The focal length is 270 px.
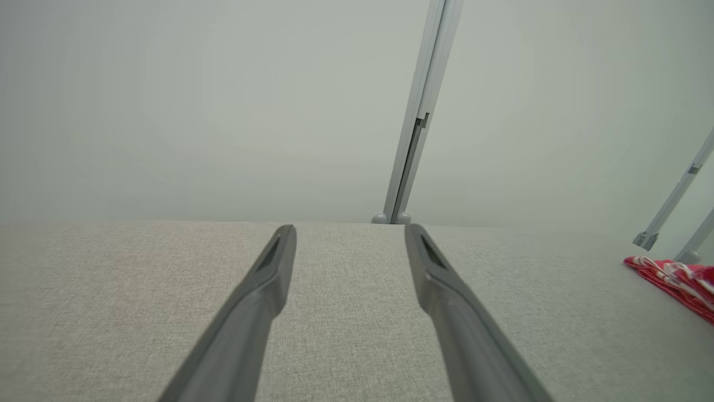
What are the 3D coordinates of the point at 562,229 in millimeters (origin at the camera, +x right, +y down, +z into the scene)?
(683, 53, 893)

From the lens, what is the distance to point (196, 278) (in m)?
0.25

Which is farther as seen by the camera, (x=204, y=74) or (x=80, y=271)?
(x=204, y=74)

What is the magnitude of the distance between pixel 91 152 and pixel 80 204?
127 millimetres

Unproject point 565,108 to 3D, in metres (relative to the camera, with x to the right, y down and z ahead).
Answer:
(0.537, -0.271, 0.686)

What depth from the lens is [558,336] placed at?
0.25 metres

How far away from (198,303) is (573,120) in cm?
91.2

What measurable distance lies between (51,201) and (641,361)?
96.7cm

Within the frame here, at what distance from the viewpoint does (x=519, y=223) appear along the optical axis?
85.0cm

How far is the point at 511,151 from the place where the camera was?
0.72m

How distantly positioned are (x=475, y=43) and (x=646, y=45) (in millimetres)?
481

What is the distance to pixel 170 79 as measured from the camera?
0.49 meters

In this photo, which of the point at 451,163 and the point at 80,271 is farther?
the point at 451,163

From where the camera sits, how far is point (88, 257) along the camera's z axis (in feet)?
0.85

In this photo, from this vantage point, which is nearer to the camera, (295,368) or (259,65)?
(295,368)

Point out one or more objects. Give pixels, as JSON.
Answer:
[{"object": "garment", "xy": [678, 278]}]

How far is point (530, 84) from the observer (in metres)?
0.64

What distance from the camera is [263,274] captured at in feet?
0.26
